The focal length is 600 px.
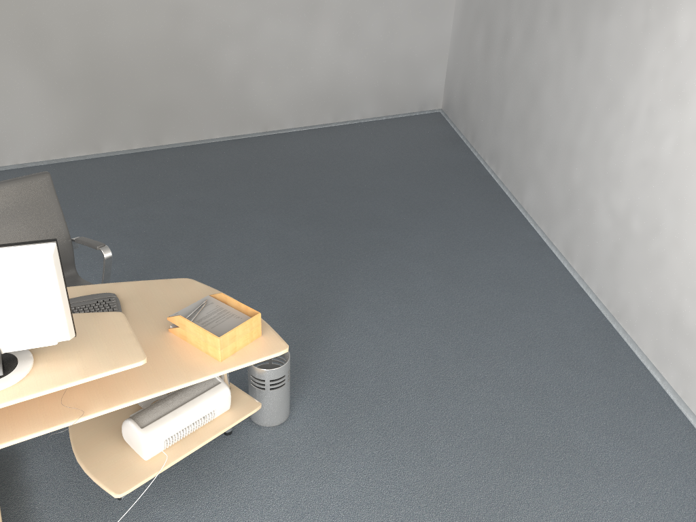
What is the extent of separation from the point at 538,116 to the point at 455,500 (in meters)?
3.61

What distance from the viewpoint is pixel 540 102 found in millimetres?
5168

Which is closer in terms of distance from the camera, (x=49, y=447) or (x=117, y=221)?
(x=49, y=447)

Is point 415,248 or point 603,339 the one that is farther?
point 415,248

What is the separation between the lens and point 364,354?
141 inches

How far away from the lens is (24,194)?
2983 millimetres

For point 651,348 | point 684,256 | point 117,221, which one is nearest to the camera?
point 684,256

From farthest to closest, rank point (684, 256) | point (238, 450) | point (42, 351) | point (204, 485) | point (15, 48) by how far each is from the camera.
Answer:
point (15, 48) → point (684, 256) → point (238, 450) → point (204, 485) → point (42, 351)

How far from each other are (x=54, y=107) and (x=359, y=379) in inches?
169

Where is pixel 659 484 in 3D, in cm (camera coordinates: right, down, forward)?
(147, 105, 285)

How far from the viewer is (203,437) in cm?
258

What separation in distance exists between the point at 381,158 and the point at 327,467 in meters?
4.30

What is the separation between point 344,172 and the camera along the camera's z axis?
6153 millimetres

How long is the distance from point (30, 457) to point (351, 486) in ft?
4.88

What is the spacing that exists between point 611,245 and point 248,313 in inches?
107

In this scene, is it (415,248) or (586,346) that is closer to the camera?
(586,346)

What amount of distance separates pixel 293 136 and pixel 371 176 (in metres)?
1.43

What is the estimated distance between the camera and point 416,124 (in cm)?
778

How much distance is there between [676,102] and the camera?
11.1 feet

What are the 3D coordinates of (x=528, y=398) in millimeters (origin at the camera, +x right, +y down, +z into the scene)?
(994, 758, 3321)

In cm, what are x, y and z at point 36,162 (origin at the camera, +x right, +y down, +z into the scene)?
(-303, -96, 587)

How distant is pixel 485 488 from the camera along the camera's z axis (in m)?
2.77

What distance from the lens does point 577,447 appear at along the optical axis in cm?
302
